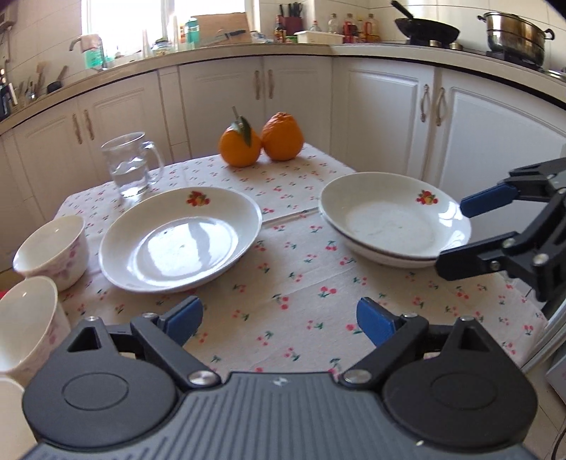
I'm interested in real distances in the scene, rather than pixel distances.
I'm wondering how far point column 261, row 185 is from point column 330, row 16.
146.4 centimetres

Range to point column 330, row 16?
113.3 centimetres

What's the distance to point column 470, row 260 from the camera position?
11.6 centimetres

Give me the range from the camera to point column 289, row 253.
27.7 centimetres

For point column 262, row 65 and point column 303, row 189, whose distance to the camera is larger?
point column 262, row 65

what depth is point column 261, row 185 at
40.7 centimetres

